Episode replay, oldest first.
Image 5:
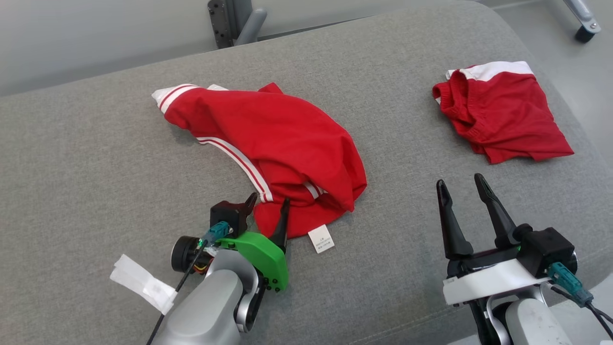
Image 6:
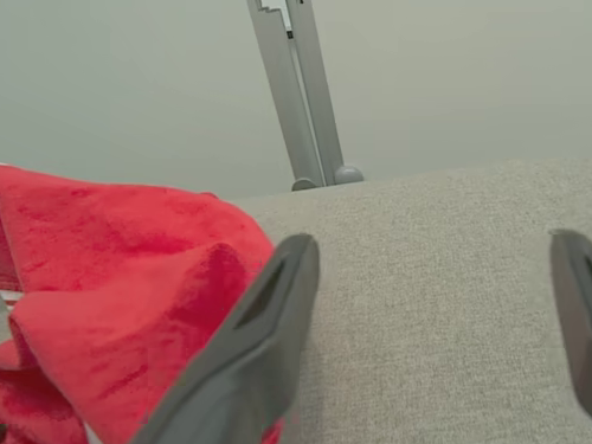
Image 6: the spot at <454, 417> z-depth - 9.6 inches.
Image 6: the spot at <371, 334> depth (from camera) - 11.8 inches.
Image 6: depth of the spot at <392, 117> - 30.6 inches.
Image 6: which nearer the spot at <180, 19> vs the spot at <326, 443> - The spot at <326, 443>.
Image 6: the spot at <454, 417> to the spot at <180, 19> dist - 25.1 inches.
